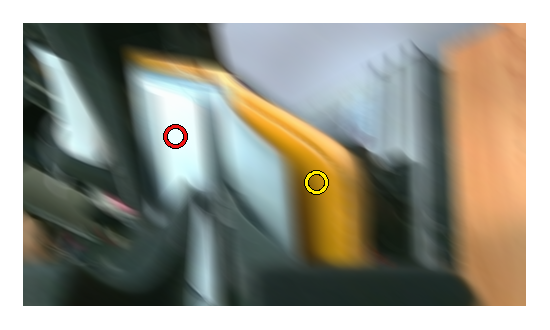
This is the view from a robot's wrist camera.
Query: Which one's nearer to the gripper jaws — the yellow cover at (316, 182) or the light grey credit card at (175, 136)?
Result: light grey credit card
